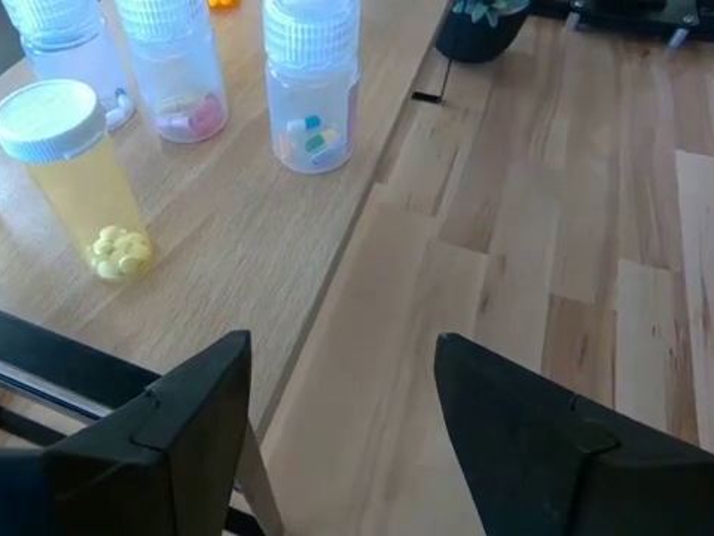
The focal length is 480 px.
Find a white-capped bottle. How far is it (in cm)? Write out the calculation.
Position in the image: (171, 36)
Endpoints: (137, 76), (216, 56)
Size in the image = sqrt((216 - 137)^2 + (76 - 56)^2) = 81 px
Real size ≈ 3.1 cm
Distance from the camera = focal length * real size / size in the image = 480 * 3.1 / 81 = 18.4 cm
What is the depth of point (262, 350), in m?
0.147
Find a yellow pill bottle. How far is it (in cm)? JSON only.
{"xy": [48, 118], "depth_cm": 11.8}
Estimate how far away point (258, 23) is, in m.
0.266
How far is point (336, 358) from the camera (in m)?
0.305
